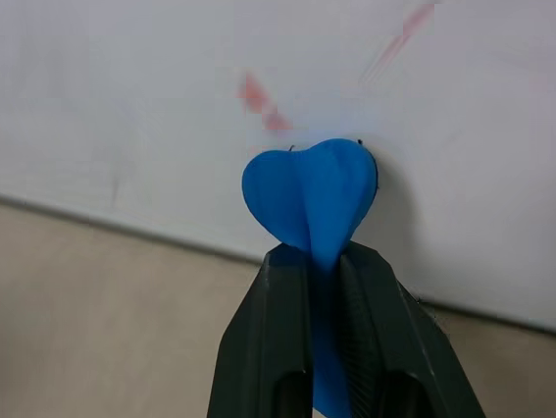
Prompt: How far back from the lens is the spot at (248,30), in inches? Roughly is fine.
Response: approx. 4 inches

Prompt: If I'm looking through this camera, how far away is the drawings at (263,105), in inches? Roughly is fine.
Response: approx. 4 inches

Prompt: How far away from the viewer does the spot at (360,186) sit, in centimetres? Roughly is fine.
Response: approx. 9 centimetres

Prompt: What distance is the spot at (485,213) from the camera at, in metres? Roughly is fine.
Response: approx. 0.10 metres

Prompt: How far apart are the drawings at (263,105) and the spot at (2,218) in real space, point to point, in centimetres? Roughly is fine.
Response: approx. 16 centimetres

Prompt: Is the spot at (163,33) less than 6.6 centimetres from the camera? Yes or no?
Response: no

